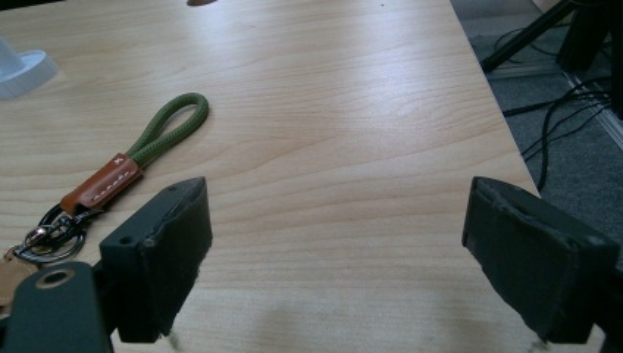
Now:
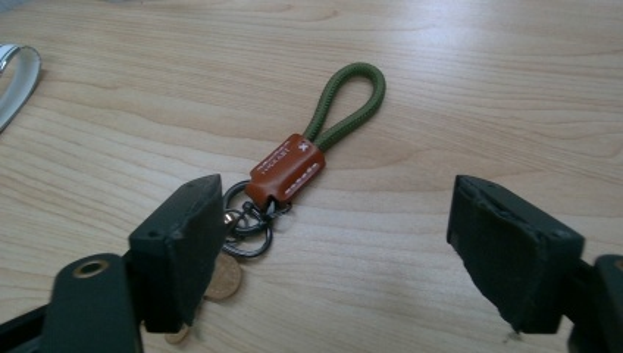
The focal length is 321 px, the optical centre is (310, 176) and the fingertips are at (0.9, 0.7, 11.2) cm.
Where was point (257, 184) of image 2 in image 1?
[69, 197]
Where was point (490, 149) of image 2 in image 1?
[291, 131]
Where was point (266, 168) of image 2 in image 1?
[82, 184]
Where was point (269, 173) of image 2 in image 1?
[84, 187]
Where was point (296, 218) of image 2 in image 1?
[111, 223]
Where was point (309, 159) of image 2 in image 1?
[121, 169]
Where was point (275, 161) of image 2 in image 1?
[93, 177]
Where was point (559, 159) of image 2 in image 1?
[348, 126]
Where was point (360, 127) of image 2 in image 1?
[183, 140]
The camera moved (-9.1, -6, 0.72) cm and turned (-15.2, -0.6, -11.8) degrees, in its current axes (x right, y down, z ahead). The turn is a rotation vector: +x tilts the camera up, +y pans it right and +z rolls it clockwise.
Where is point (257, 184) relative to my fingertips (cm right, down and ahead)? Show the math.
In image 1: (69, 197)
Lens distortion: small
Without the rotation = (69, 197) rotated by (15.2, 0.6, 11.8) degrees = (75, 60)
Parallax in x = 75 − 257 = -182 px
Pixels from centre = 75 − 310 = -235 px
Depth = (focal length × move right − pixels from centre × move ahead) ÷ parallax = (321 × (-9.1) − (-235) × 0.72) ÷ (-182) = (-2921.1 − (-169.2)) ÷ (-182) = -2751.9 ÷ (-182) = 15.1 cm
Right of the camera = (x − centre x) × depth ÷ focal length = (257 − 310) × 15.1 ÷ 321 = -2.5 cm
Down from the camera = (y − centre y) × depth ÷ focal length = (184 − 176) × 15.1 ÷ 321 = 0.4 cm
Offset = (right, down, depth) − fingertips = (-2.5, 0.4, 15.1) − (0.9, 0.7, 11.2) = (-3.4, -0.3, 3.9) cm
Between the fingers? no
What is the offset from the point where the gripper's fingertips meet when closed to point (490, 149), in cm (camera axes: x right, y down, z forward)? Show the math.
In image 1: (291, 131)
Lens distortion: small
Without the rotation = (291, 131) rotated by (15.2, 0.6, 11.8) degrees = (313, 36)
Parallax in x = 313 − 490 = -177 px
Pixels from centre = 313 − 310 = 3 px
Depth = (focal length × move right − pixels from centre × move ahead) ÷ parallax = (321 × (-9.1) − 3 × 0.72) ÷ (-177) = (-2921.1 − 2.16) ÷ (-177) = -2923.26 ÷ (-177) = 16.5 cm
Right of the camera = (x − centre x) × depth ÷ focal length = (490 − 310) × 16.5 ÷ 321 = 9.3 cm
Down from the camera = (y − centre y) × depth ÷ focal length = (149 − 176) × 16.5 ÷ 321 = -1.4 cm
Offset = (right, down, depth) − fingertips = (9.3, -1.4, 16.5) − (0.9, 0.7, 11.2) = (8.4, -2.1, 5.3) cm
Between the fingers? no
